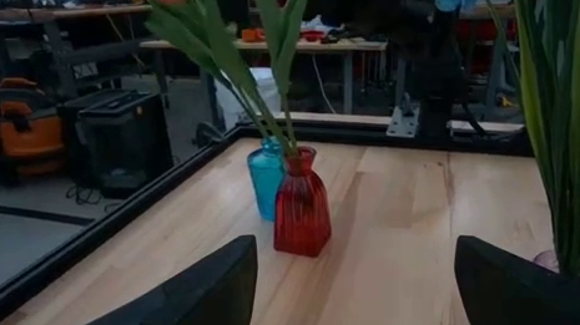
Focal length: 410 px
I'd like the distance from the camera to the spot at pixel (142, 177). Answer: 244.8 cm.
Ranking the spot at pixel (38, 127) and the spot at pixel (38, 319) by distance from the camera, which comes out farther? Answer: The spot at pixel (38, 127).
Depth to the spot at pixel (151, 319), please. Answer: 6.3 cm.
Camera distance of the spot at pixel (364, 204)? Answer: 52.6 cm.
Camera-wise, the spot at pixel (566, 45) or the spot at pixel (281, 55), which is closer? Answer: The spot at pixel (566, 45).
